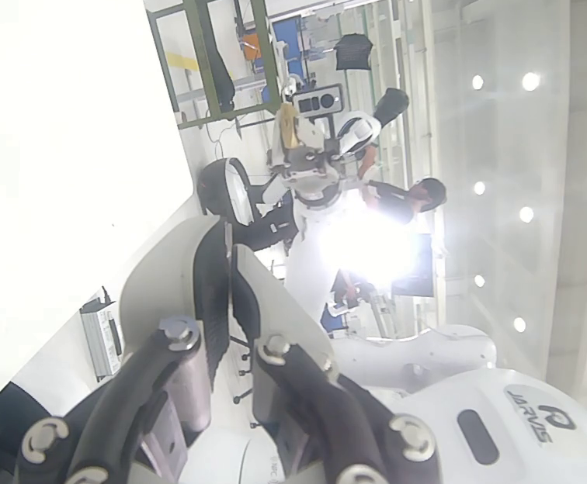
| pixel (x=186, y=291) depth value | 9.9 centimeters |
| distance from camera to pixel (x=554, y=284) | 489.7 centimeters |
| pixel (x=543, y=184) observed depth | 471.8 centimeters |
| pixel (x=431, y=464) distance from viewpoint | 7.0 centimeters |
